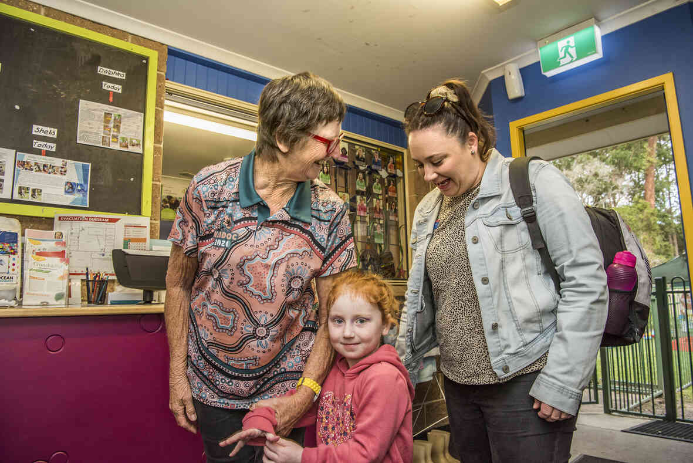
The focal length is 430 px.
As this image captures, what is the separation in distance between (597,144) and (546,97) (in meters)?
1.62

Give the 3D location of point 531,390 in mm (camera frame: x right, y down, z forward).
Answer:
(472, 406, 1105)

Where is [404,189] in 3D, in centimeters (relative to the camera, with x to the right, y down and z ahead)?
(64, -46, 478)

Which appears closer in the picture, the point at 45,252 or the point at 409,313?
the point at 409,313

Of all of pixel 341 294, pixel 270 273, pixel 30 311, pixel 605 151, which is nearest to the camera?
pixel 270 273

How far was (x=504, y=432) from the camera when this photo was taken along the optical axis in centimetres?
116

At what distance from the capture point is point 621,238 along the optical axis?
1.26 meters

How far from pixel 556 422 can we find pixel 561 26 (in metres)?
3.22

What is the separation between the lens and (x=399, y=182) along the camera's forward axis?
4.76 meters

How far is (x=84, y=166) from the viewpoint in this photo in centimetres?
279

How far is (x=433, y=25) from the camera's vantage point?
323 cm

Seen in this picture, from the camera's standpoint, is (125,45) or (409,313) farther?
(125,45)

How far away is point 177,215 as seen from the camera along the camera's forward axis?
1165 millimetres

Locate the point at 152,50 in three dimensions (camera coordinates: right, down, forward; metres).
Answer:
(-1.41, -1.32, 3.15)

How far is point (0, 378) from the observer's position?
5.17 ft

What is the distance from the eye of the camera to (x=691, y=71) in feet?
9.55

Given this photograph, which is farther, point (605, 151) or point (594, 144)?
point (605, 151)

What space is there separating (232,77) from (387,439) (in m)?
3.25

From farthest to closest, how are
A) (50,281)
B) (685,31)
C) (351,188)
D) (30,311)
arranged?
1. (351,188)
2. (685,31)
3. (50,281)
4. (30,311)

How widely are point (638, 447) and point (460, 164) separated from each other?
357 centimetres

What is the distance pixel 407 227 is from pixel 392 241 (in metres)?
0.24

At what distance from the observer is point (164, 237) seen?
360 cm

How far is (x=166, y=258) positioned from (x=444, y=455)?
6.61 feet
